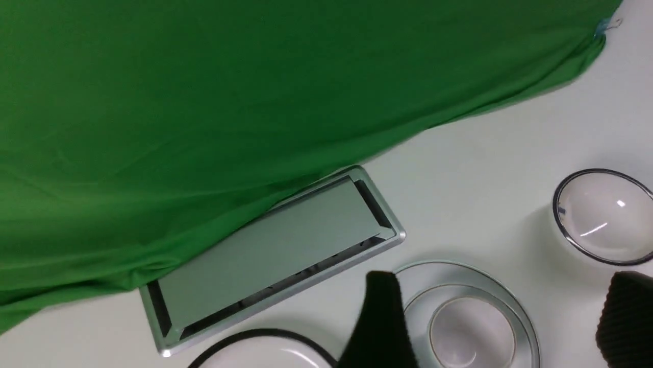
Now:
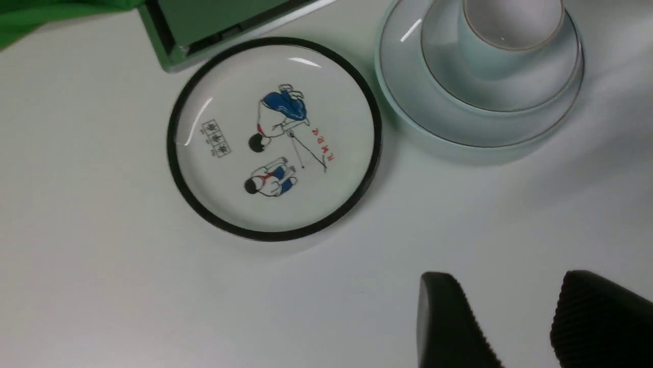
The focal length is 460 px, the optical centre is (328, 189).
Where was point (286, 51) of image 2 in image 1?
[279, 342]
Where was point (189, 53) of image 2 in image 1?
[183, 335]
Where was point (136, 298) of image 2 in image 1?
out of view
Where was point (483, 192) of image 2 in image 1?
out of view
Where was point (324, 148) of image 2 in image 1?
out of view
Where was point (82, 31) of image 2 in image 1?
[84, 312]
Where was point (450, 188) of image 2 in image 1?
out of view
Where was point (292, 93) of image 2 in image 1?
out of view
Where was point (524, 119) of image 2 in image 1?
out of view
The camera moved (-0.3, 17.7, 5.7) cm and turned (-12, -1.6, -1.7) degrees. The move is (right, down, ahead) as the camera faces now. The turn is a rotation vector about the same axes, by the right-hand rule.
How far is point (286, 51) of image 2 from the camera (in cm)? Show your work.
Same point in image 1: (279, 342)
Lens distortion: small
With the camera's turn undone = (279, 342) rotated by (12, 1.6, 1.7) degrees = (291, 239)
Shift in y = 239 - 51 = 188 px
Pixels from centre = 239 - 189 = 50 px
Depth = (focal length × move down - pixels from centre × move ahead) / shift = (460 × 17.7 - 50 × 5.7) / 188 = (8142 - 285) / 188 = 7857 / 188 = 41.8 cm
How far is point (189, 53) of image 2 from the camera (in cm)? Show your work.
Same point in image 1: (183, 335)
Lens distortion: small
With the camera's turn undone = (183, 335) rotated by (12, 1.6, 1.7) degrees = (200, 230)
Shift in y = 230 - 53 = 177 px
Pixels from centre = 230 - 189 = 41 px
Depth = (focal length × move down - pixels from centre × move ahead) / shift = (460 × 17.7 - 41 × 5.7) / 177 = (8142 - 233.7) / 177 = 7908.3 / 177 = 44.7 cm
